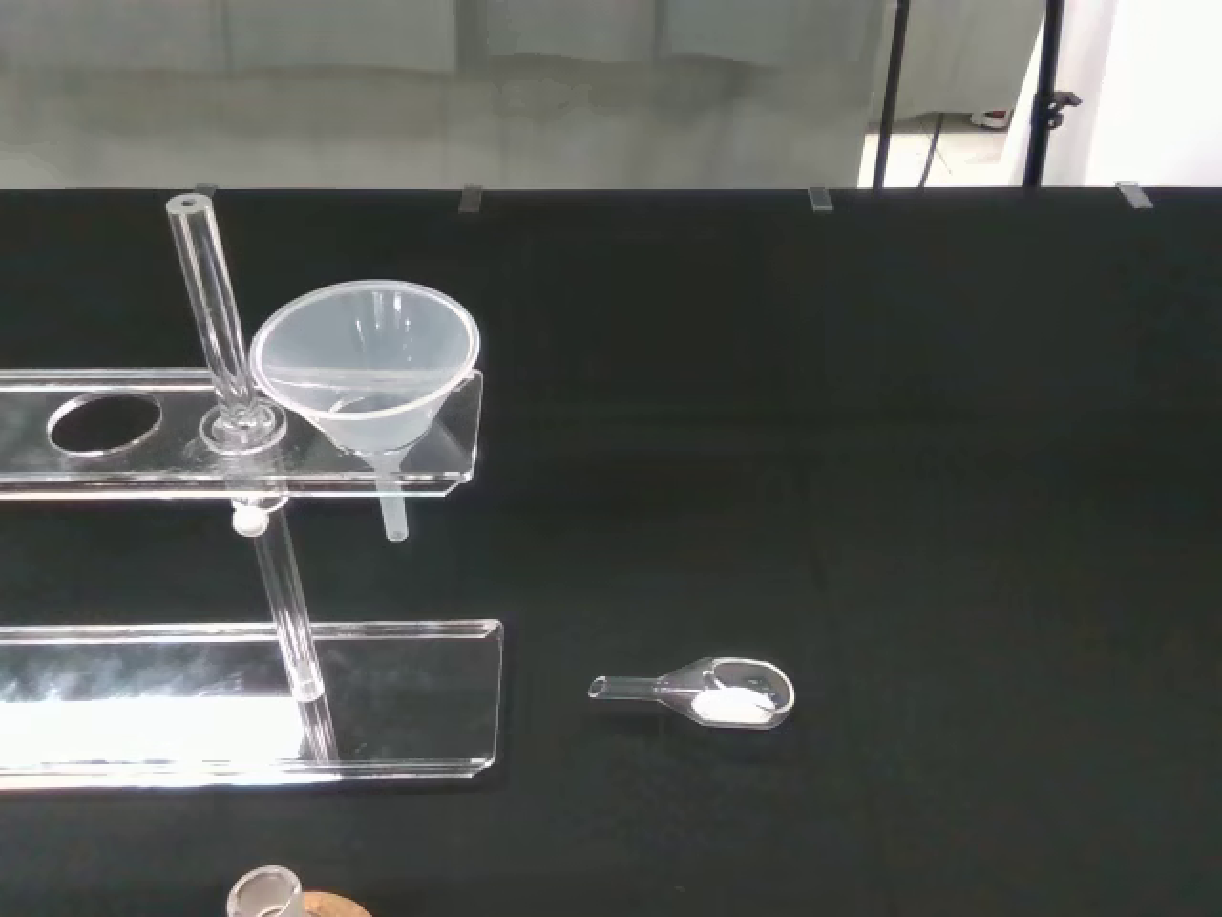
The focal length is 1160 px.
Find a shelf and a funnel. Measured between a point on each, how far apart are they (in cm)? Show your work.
Shelf: pixel (172, 449), depth ≈ 48.5 cm
Funnel: pixel (361, 363), depth ≈ 50.5 cm
Difference in the image plane ≈ 8.2 cm
Depth difference = 50.5 - 48.5 = 2.0 cm
Total distance = √(difference in the image plane² + depth difference²) = √(8.2² + 2.0²) = 8.4 cm
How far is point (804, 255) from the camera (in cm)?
97.3
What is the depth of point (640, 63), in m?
1.44
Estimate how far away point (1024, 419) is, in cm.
81.0
